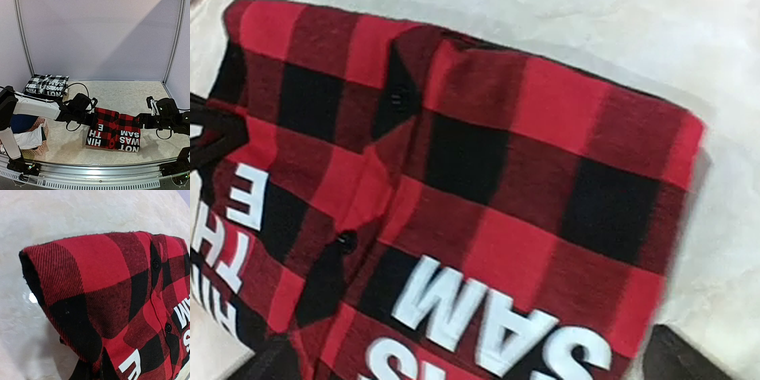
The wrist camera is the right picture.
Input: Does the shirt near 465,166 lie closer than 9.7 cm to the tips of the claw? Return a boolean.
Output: False
